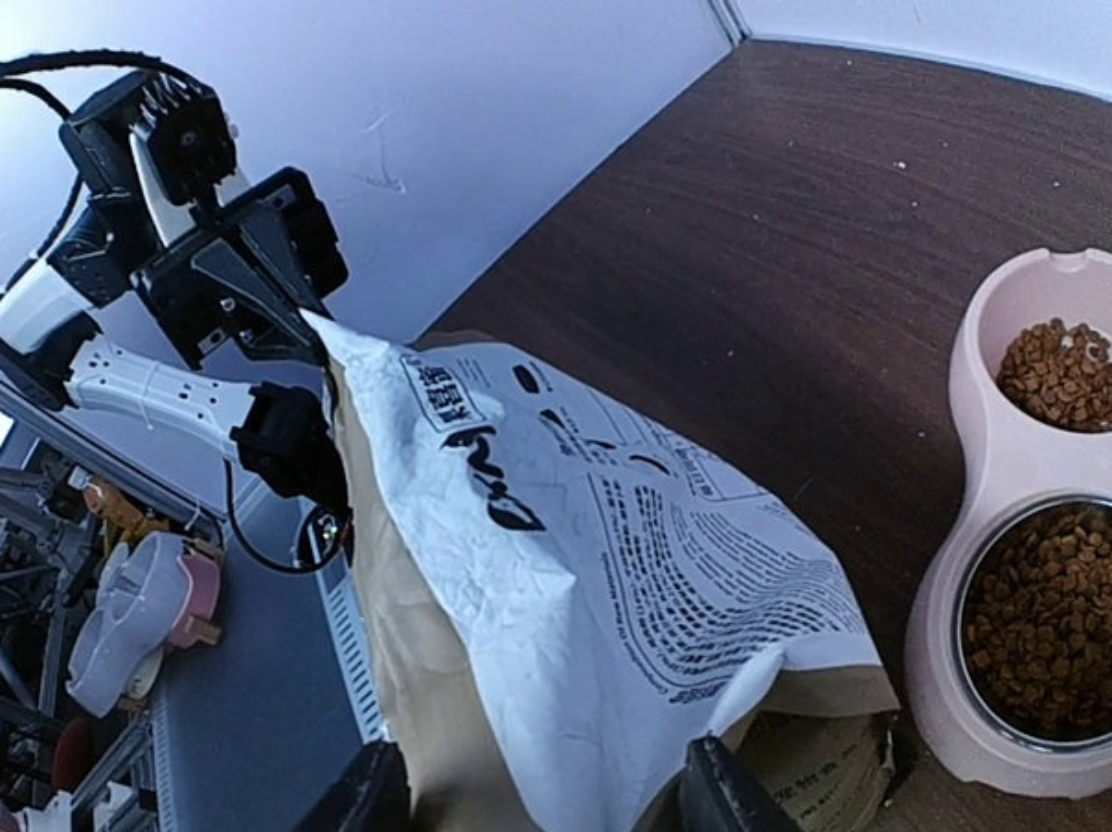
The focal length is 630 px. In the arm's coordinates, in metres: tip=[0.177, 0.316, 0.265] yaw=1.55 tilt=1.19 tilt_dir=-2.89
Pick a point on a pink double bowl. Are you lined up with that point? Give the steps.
Pink double bowl: pixel (1028, 467)
Spot straight below the gripper: (553, 772)
Gap right in the picture ≈ 0.147 m
Gap up in the picture ≈ 0.120 m
Picture right, in the arm's axes = (cos(yaw), sin(yaw)) = (cos(1.55), sin(1.55)) = (0.021, 1.000)
Picture up, in the arm's axes = (-sin(yaw), cos(yaw)) = (-1.000, 0.021)
Move = gap right × picture right + gap up × picture up = 0.147 × (0.021, 1.000) + 0.120 × (-1.000, 0.021) = (-0.117, 0.150) m
Goal = tip + move = (0.177, 0.316) + (-0.117, 0.150) = (0.060, 0.466) m
Distance to move = √((-0.117)² + 0.150²) = 0.190 m
Lined up (within 0.02 m)? 0.190 ≥ 0.02, so no
